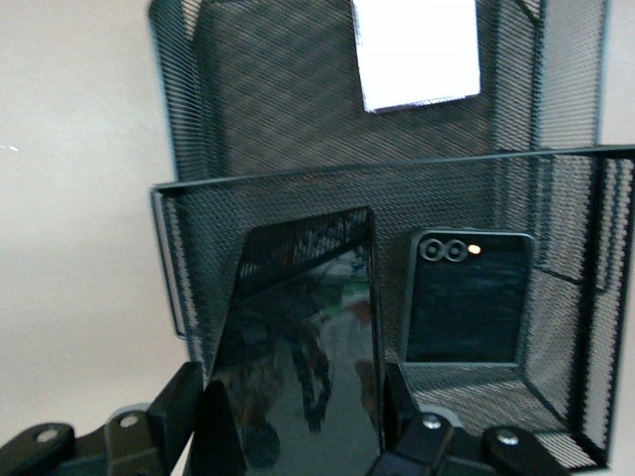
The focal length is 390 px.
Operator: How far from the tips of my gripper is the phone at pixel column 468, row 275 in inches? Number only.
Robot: 4.5
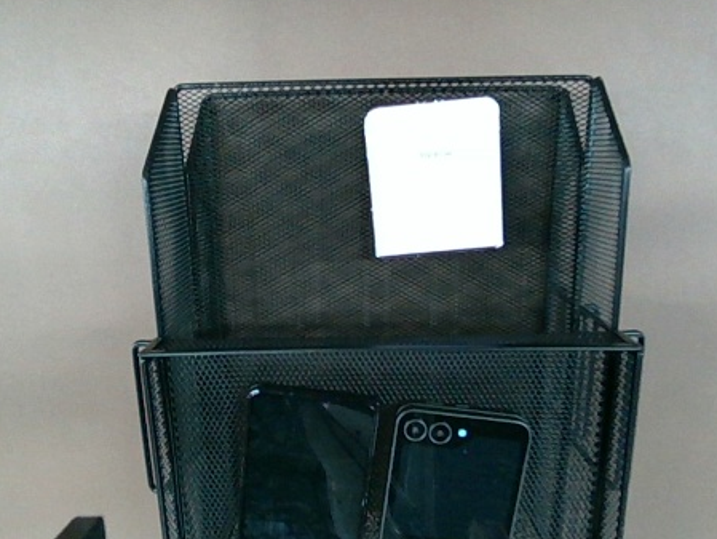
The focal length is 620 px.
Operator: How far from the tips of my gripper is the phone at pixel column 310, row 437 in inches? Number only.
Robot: 6.8
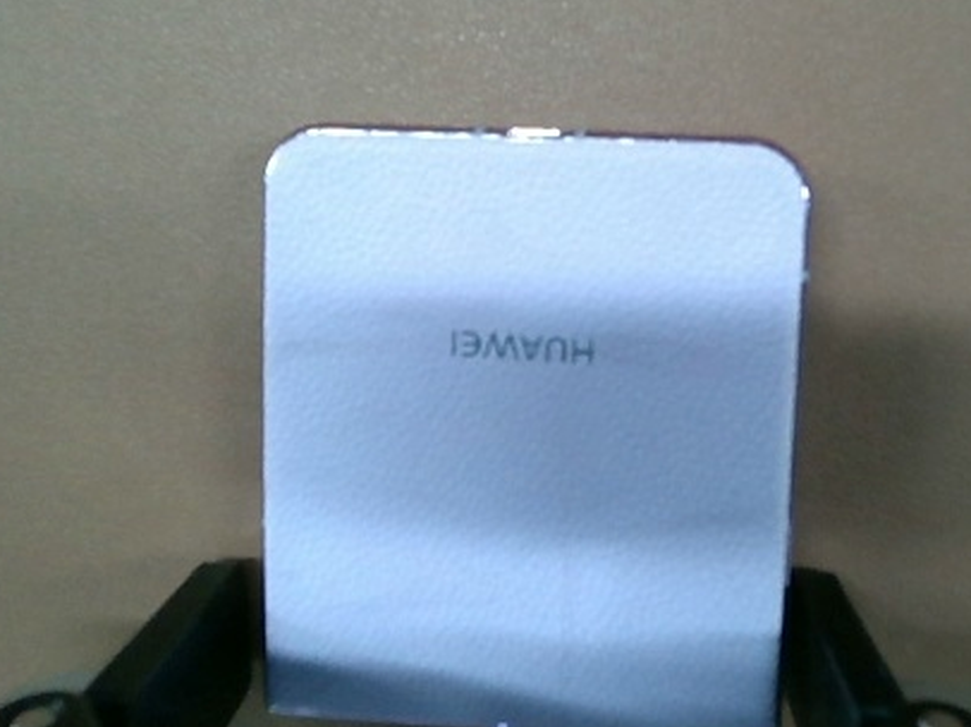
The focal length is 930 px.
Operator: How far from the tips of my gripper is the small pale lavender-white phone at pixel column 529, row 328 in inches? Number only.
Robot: 2.5
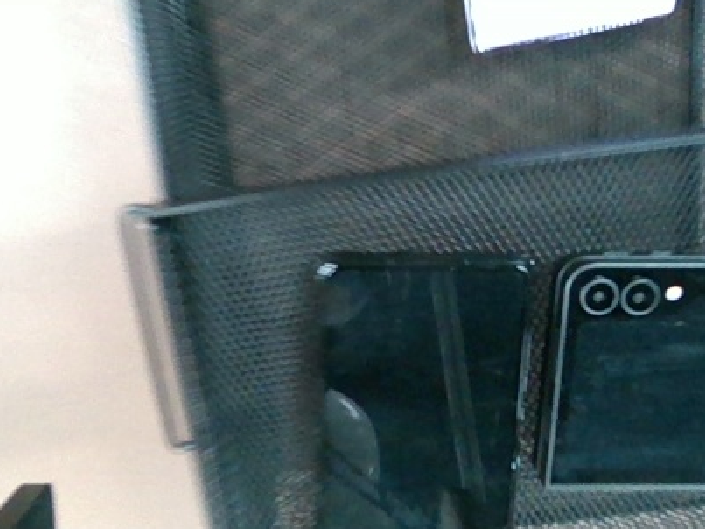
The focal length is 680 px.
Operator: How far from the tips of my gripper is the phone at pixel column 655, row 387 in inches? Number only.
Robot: 5.7
